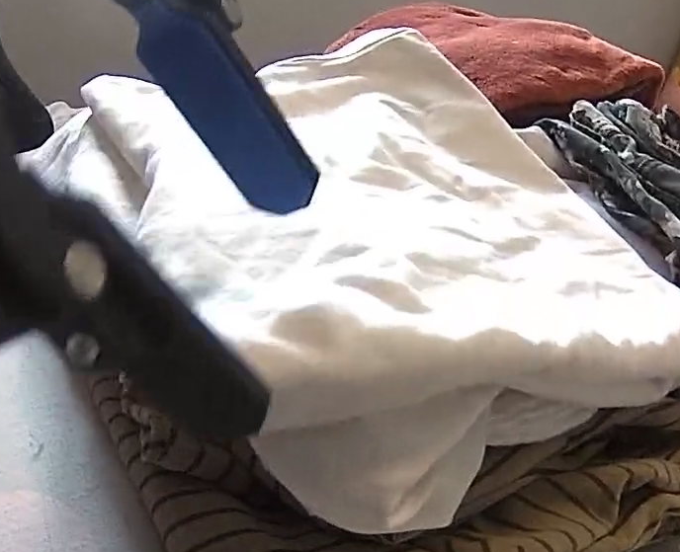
### Compute the depth of the point at [86, 271] in camera coordinates.
Approximately 8.7 centimeters

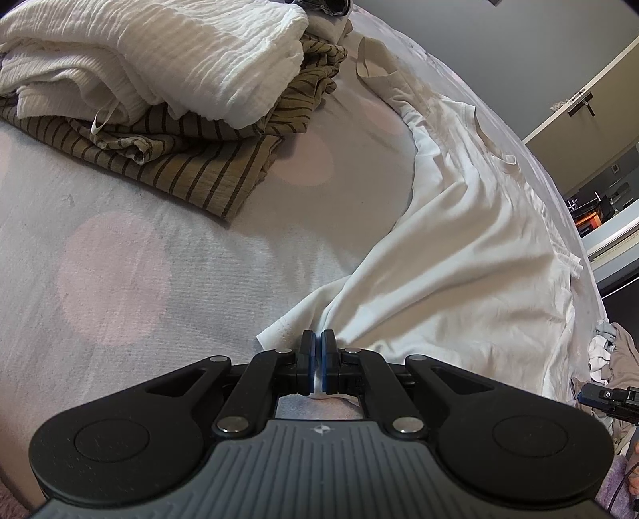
### Compute the depth of the point at [442, 25] in camera coordinates.
Approximately 122.3 centimeters

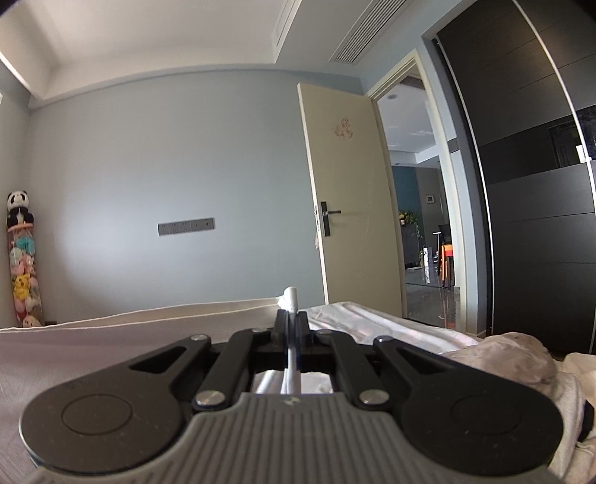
### Compute the depth of the point at [197, 248] in camera coordinates.
Approximately 198.3 centimeters

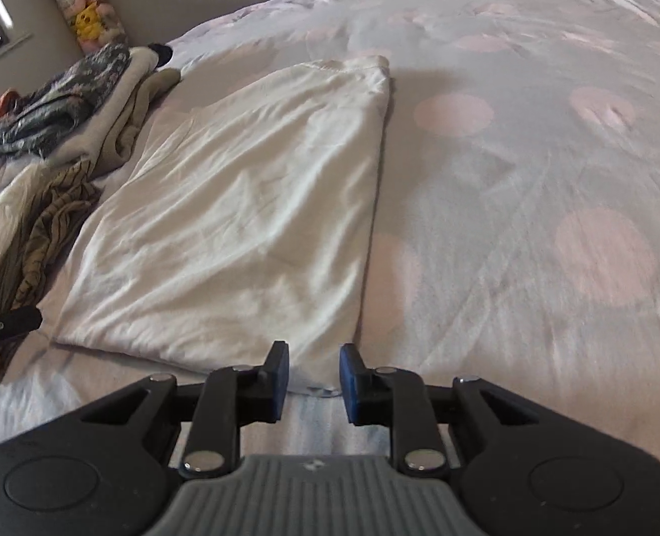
### Compute the depth of the point at [323, 30] in camera coordinates.
Approximately 53.6 centimeters

